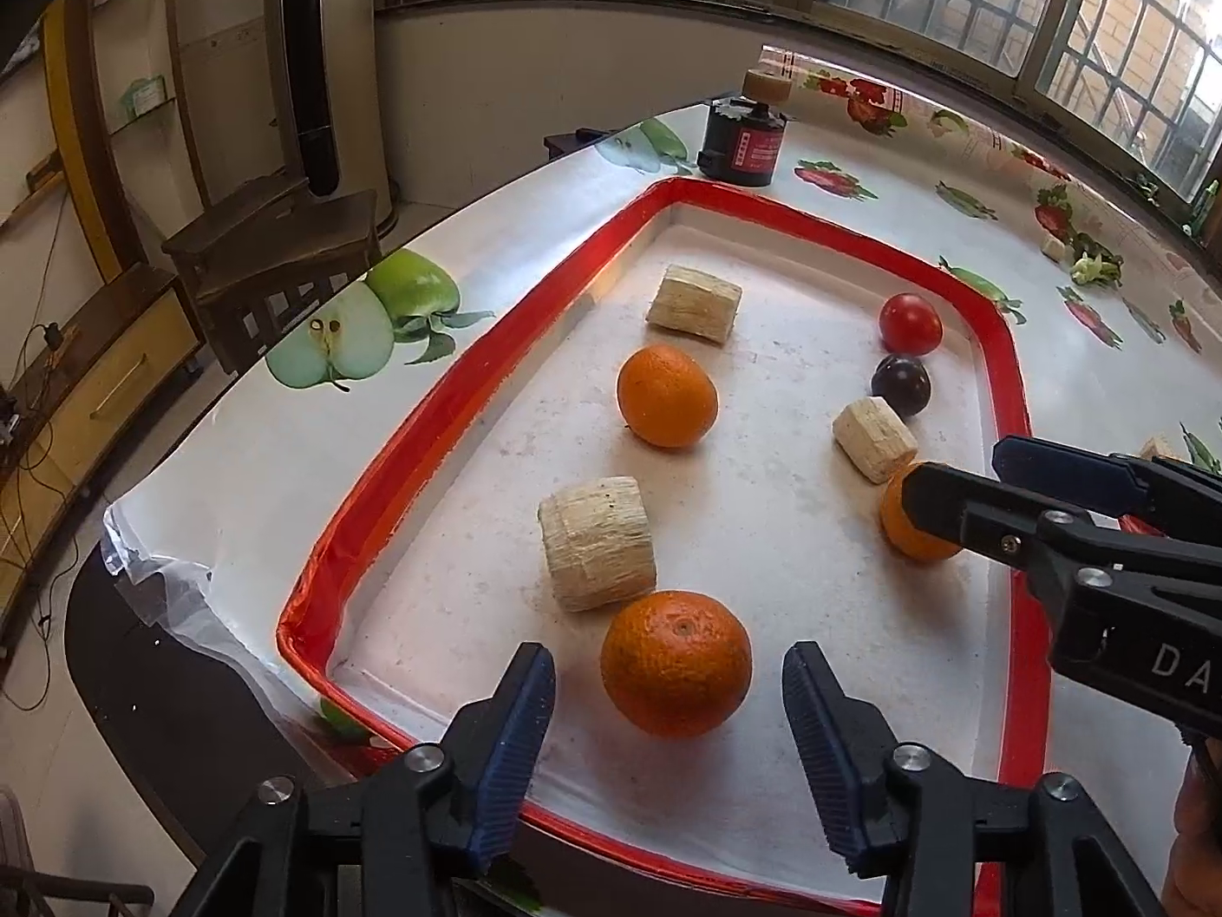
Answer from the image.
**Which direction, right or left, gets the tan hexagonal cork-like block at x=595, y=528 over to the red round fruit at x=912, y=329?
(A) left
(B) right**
(B) right

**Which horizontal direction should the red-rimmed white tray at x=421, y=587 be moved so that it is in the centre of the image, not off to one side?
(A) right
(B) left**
(A) right

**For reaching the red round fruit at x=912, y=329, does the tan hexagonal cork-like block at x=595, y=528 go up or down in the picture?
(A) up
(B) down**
(A) up

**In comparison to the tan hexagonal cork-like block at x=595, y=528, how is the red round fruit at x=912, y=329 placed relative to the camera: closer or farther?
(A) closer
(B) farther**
(B) farther

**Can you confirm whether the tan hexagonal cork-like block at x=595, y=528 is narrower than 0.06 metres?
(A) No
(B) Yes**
(B) Yes

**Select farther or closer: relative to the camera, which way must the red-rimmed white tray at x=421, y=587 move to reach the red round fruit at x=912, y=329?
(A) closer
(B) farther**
(B) farther

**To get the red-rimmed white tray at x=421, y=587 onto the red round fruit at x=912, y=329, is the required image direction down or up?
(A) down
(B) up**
(B) up

